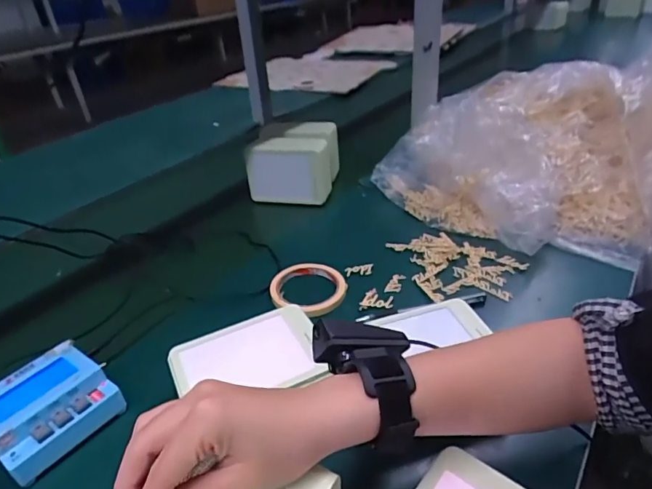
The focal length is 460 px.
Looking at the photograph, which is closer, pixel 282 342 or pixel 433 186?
pixel 282 342

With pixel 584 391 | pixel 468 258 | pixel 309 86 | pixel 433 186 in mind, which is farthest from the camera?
pixel 309 86

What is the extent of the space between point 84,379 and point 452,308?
36.2cm

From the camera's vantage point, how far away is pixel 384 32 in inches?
79.27

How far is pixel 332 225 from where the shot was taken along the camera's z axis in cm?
81.2

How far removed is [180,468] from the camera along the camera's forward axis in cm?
24.4

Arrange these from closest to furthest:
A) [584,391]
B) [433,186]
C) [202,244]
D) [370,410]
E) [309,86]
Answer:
[370,410], [584,391], [202,244], [433,186], [309,86]

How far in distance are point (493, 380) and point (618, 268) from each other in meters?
0.385

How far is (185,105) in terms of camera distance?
130.5 centimetres

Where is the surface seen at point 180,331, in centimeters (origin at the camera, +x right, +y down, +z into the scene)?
(-17.6, 10.5, 55.5)

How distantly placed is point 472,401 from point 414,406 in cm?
4.6

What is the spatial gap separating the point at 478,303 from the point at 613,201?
0.285 m

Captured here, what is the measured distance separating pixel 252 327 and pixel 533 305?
34.0 cm

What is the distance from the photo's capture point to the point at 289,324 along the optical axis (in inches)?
18.23

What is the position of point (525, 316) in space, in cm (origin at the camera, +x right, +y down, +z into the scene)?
(24.0, 8.6, 55.8)

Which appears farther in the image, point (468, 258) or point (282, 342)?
point (468, 258)

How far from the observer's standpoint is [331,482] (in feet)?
0.918

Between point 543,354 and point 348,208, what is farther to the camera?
point 348,208

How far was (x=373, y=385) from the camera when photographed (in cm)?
29.2

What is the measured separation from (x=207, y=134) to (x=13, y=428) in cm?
102.4

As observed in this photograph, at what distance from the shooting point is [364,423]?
11.25 inches

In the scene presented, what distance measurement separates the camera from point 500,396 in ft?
1.042

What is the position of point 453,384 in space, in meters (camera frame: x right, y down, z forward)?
(0.086, 0.095, 0.312)
